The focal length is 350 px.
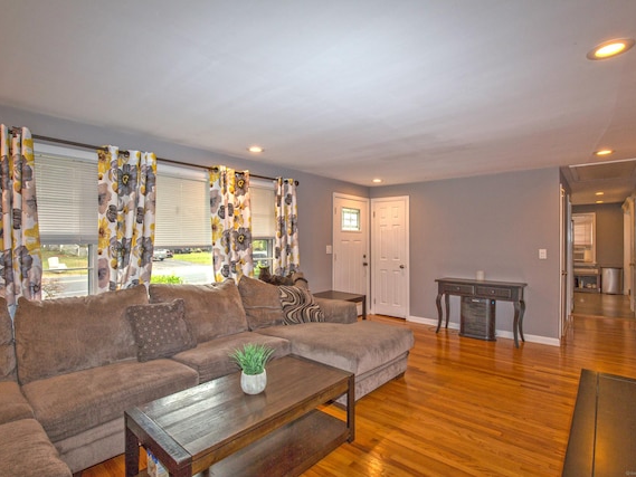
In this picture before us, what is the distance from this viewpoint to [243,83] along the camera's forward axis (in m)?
2.15

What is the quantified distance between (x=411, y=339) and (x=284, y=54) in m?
2.80

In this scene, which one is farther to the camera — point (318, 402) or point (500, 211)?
point (500, 211)

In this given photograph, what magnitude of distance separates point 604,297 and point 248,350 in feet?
30.2

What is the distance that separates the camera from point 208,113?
2.67m

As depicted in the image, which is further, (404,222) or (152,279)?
(404,222)

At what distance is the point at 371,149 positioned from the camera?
365 cm

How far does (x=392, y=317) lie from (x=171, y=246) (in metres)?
3.92

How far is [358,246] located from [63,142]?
433 cm

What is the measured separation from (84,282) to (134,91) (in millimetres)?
1766

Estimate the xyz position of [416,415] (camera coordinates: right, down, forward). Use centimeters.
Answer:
(76, 137, 271)

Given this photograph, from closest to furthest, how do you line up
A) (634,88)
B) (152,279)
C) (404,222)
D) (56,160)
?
1. (634,88)
2. (56,160)
3. (152,279)
4. (404,222)

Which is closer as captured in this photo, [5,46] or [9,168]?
[5,46]

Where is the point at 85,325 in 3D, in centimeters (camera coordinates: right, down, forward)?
(-167, 63, 251)

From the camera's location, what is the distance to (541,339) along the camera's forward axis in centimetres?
462

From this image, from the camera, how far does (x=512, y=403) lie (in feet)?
9.47

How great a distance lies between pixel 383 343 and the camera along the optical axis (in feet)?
10.2

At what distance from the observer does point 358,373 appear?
2803 millimetres

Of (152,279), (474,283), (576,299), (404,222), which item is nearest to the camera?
(152,279)

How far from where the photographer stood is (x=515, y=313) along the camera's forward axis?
448 cm

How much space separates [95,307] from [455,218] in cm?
475

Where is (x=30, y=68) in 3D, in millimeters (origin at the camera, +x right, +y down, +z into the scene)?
(-1633, -965, 1979)

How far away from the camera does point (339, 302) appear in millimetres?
3887
